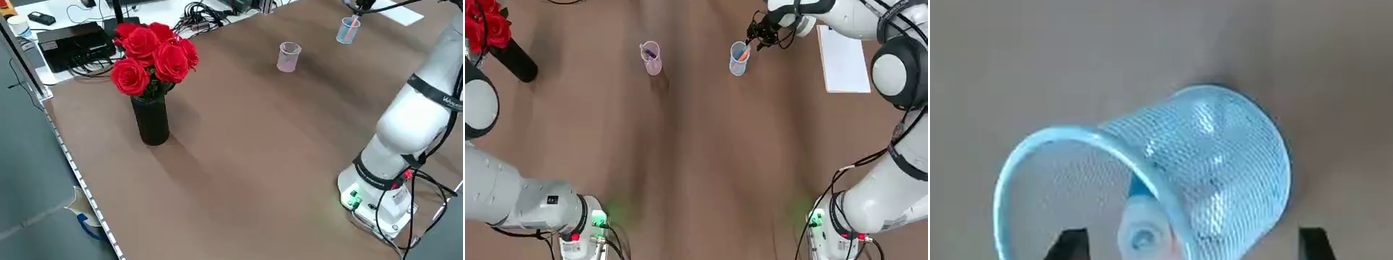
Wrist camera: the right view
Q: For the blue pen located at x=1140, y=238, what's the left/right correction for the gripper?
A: Probably 0.8 inches to the left.
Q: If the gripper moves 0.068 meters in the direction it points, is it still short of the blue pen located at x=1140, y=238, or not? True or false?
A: false
